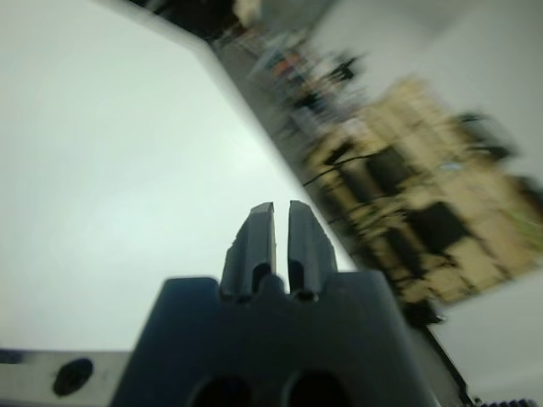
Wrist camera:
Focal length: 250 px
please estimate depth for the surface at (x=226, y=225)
I'd estimate 39.4 cm.
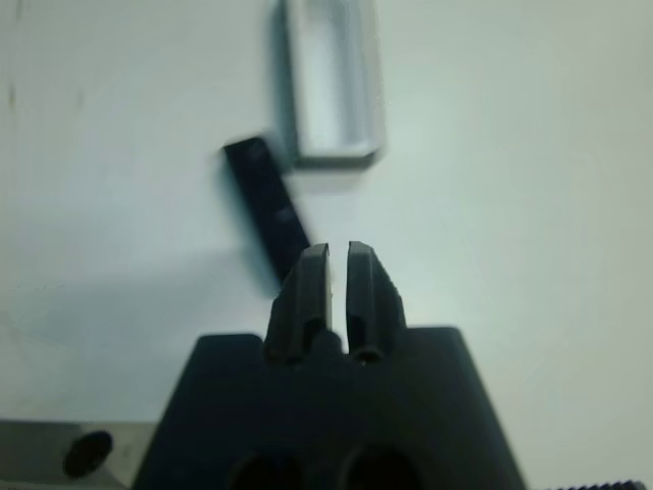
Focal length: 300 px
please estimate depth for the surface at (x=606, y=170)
I'd estimate 26.5 cm.
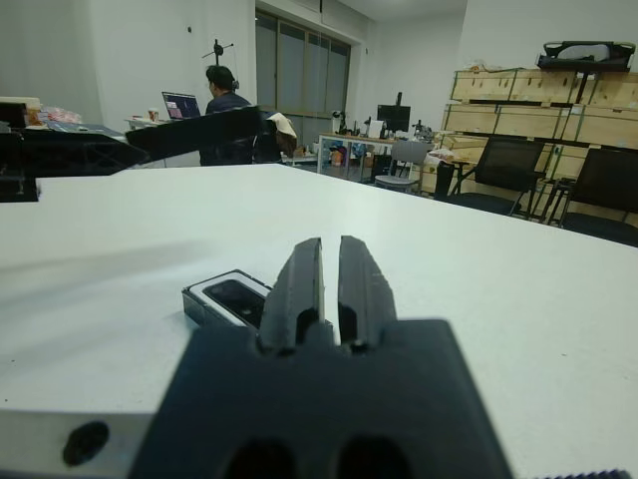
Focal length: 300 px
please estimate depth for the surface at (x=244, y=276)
I'd estimate 24.4 cm.
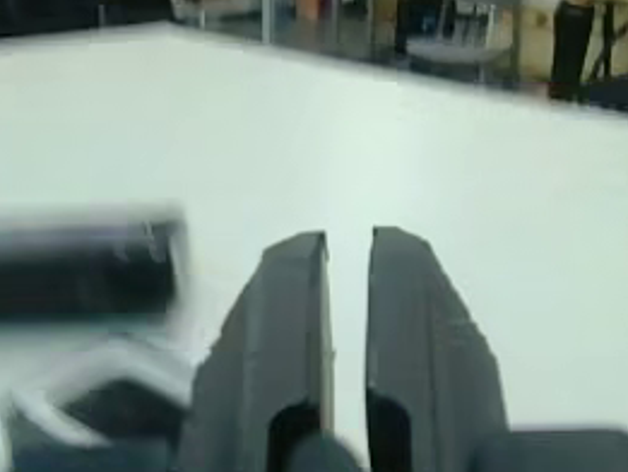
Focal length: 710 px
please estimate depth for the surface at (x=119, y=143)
I'd estimate 53.7 cm.
